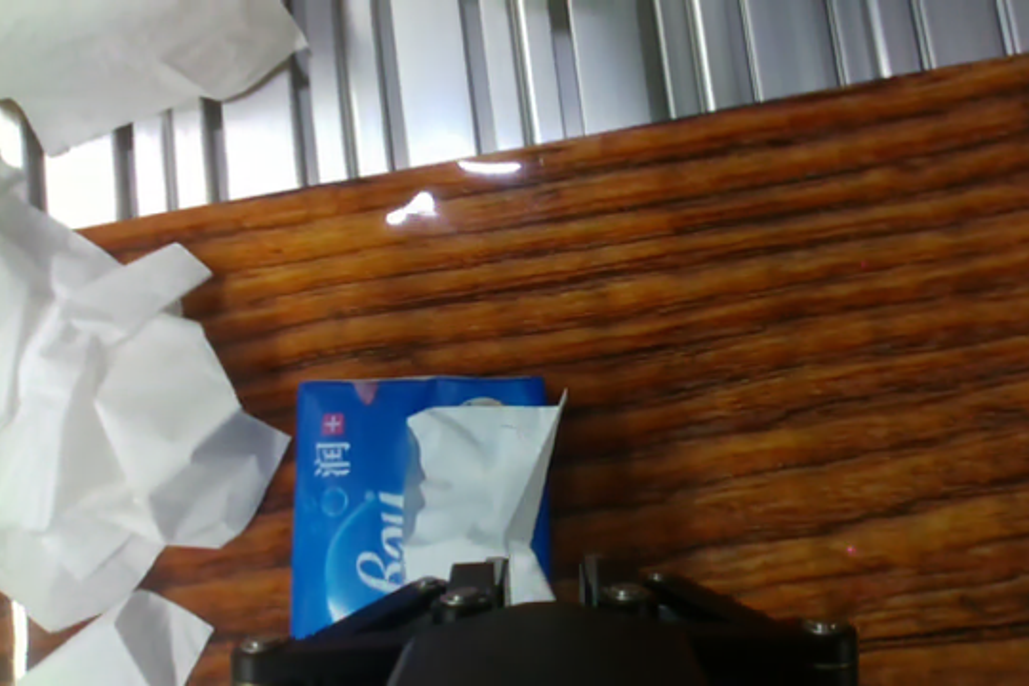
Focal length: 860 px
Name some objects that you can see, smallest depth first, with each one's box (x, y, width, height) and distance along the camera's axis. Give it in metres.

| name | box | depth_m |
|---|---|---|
| crumpled white tissue | [402, 402, 160, 202] | 0.303 |
| blue tissue packet | [292, 377, 259, 261] | 0.317 |

